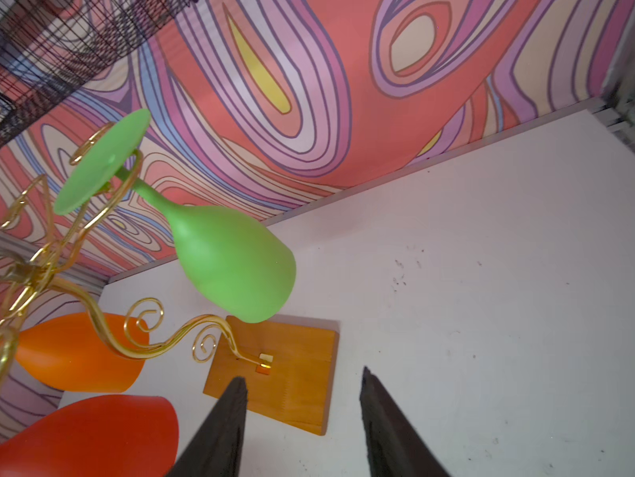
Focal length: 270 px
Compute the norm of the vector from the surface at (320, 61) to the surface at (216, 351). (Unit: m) 0.467
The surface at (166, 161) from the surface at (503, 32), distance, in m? 0.559
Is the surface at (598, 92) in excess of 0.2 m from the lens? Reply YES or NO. YES
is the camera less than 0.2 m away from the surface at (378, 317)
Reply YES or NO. NO
